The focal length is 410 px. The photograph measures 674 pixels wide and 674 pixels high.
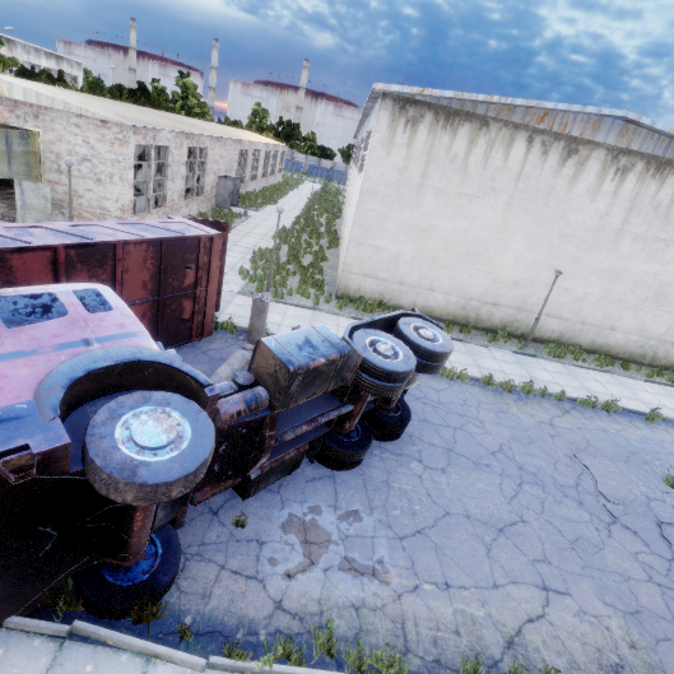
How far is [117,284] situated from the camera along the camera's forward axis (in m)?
8.73

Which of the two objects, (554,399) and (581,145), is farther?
(581,145)

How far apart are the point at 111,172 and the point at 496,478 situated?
18.0m

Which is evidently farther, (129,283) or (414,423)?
(414,423)

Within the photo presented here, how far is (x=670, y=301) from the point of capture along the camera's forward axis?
17.3m

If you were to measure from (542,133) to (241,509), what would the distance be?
15.8m

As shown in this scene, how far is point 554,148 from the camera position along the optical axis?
14.9 m

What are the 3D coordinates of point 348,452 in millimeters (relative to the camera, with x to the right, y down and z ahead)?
(207, 2239, 8010)

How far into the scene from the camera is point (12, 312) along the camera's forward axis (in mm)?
5497

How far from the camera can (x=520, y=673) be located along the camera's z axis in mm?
5429

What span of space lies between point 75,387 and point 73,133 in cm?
1663

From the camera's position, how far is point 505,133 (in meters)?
14.7

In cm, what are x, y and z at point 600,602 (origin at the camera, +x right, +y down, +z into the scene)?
(431, 433, 698)

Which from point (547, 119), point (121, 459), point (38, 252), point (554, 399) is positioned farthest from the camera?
point (547, 119)

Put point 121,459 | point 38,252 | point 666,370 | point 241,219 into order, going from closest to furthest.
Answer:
point 121,459
point 38,252
point 666,370
point 241,219

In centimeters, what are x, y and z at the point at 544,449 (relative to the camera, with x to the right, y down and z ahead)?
(529, 285, 1070)

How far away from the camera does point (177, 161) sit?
71.0 ft

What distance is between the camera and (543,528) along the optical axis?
818 centimetres

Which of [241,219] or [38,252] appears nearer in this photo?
[38,252]

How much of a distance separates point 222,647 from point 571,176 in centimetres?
1744

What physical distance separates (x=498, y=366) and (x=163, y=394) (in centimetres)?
1284

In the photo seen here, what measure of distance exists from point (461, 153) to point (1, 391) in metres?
15.5

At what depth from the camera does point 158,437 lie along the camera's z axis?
4.18 metres
